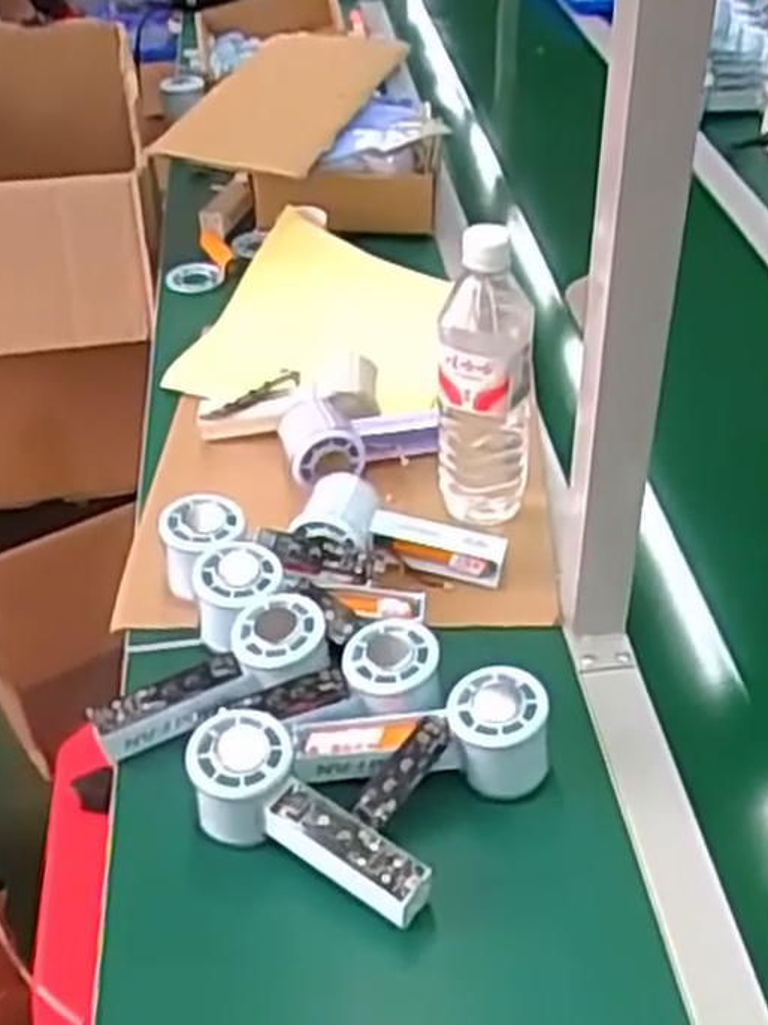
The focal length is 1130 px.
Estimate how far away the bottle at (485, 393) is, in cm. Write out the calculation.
Edge pixels: (485, 223), (485, 526)
Real size ≈ 21.4 cm
Size in the image = 526 − 223 = 303 px
Depth = focal length × real size / size in the image = 1130 × 21.4 / 303 = 79.8 cm
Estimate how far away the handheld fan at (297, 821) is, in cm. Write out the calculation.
Edge pixels: (197, 727), (404, 929)
Real size ≈ 16.1 cm
Size in the image = √((404 − 197)² + (929 − 727)²) = 289 px
Depth = focal length × real size / size in the image = 1130 × 16.1 / 289 = 63.0 cm
